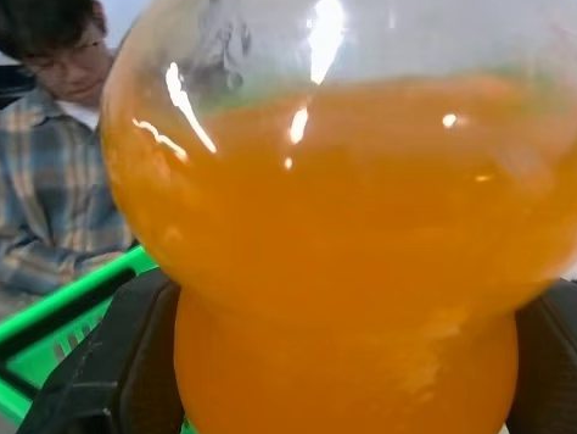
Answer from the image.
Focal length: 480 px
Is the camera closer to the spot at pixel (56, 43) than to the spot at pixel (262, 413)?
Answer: no
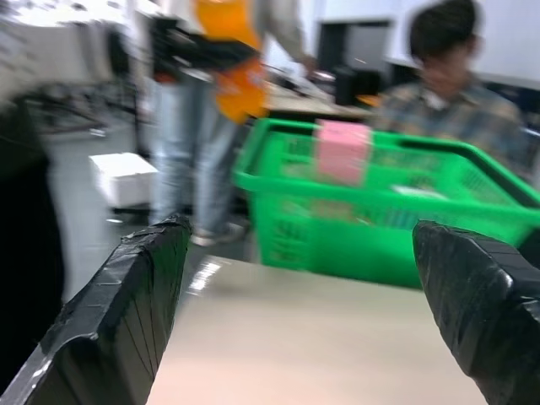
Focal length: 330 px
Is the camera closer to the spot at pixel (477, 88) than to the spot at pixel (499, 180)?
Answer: no
